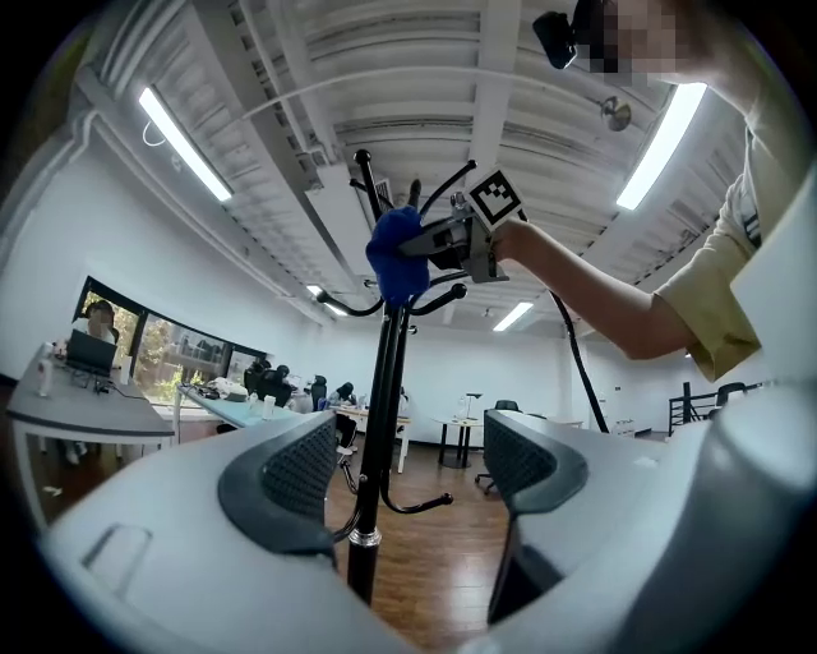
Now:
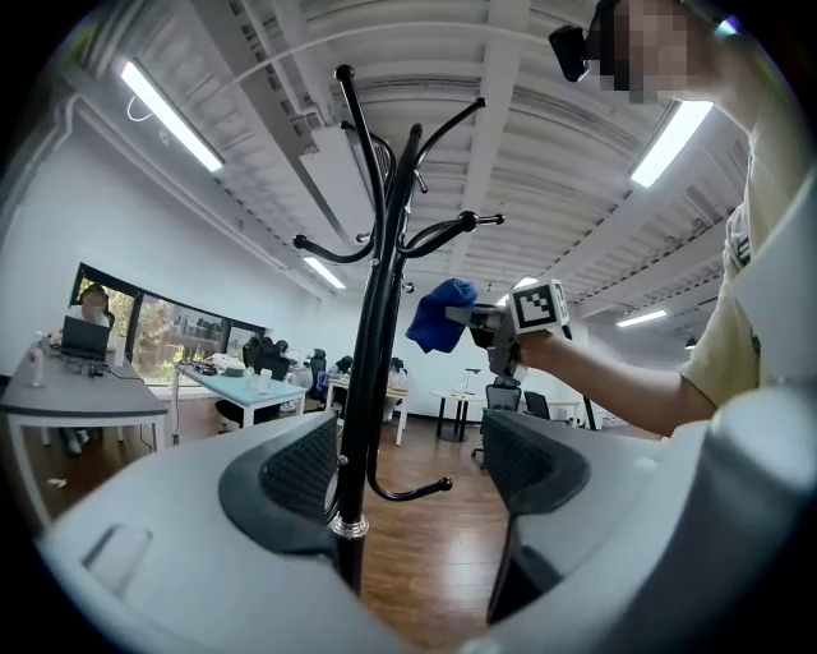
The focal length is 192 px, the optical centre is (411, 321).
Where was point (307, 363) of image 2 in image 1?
[307, 389]
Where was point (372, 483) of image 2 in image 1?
[384, 498]
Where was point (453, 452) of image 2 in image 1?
[457, 479]
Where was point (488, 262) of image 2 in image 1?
[484, 288]
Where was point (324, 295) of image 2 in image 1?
[325, 322]
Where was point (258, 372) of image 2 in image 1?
[262, 398]
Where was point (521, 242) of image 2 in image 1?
[515, 268]
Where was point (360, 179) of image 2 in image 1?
[362, 214]
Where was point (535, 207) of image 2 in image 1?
hidden
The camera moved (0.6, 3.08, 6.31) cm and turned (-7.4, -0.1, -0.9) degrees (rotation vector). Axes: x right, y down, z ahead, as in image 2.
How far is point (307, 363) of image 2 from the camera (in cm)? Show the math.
Same point in image 1: (307, 389)
Lens distortion: too large to triangulate
Estimated depth: about 353.6 cm
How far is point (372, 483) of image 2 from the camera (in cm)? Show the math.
Same point in image 1: (384, 498)
Lens distortion: too large to triangulate
Estimated depth: about 20.3 cm
